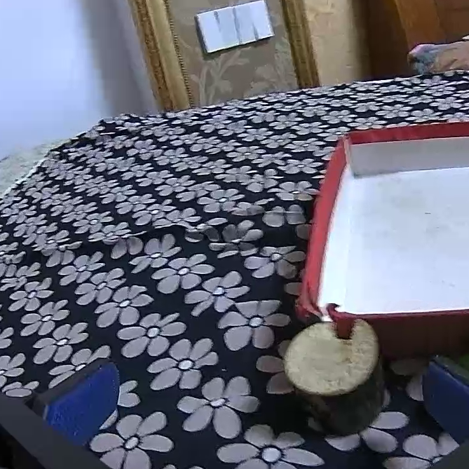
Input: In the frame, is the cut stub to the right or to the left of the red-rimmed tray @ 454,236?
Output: Left
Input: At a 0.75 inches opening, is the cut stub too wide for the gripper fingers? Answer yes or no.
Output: Yes
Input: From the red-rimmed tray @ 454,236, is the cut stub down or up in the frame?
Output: Down
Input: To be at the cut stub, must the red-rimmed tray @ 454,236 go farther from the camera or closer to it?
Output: Closer
